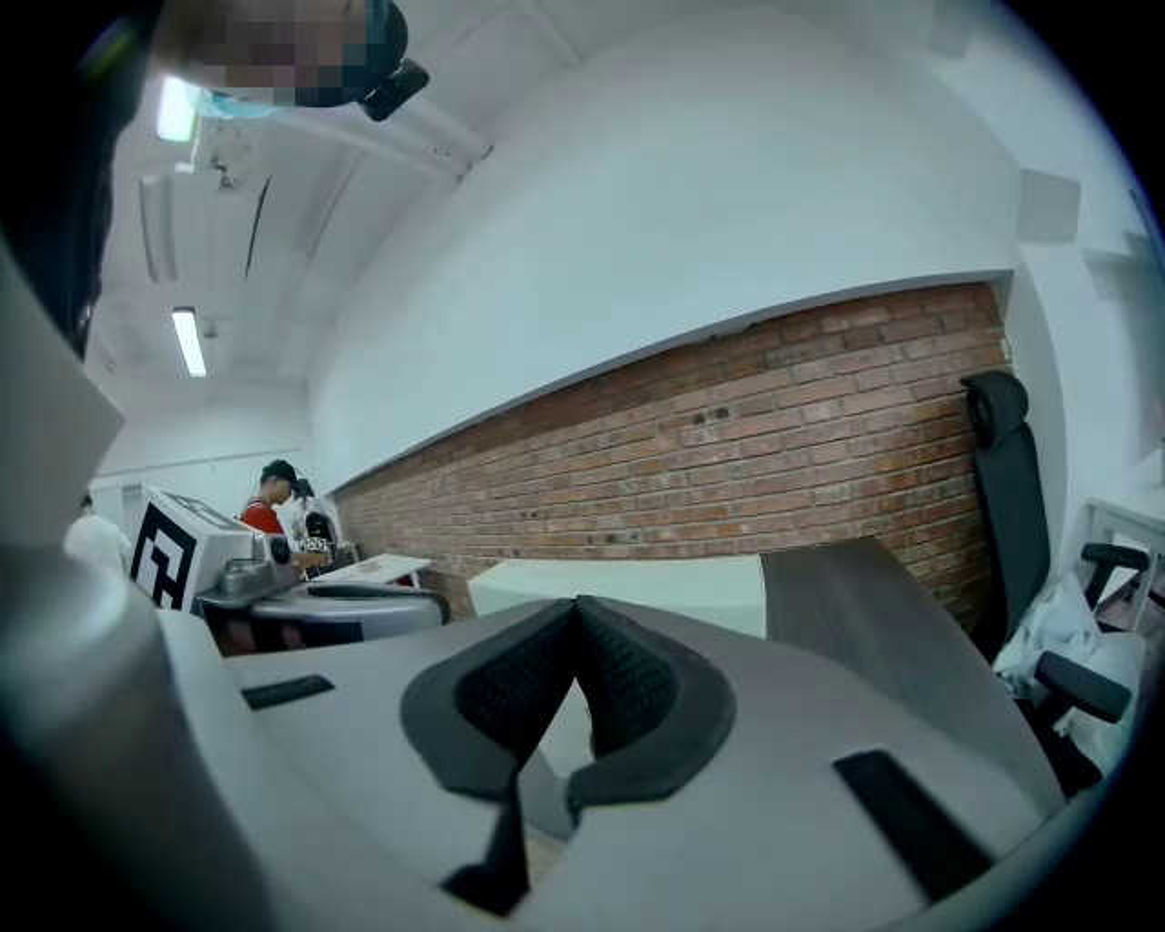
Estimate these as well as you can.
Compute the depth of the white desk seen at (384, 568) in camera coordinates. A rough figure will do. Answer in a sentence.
From where the picture was taken, the white desk seen at (384, 568) is about 1416 mm away.
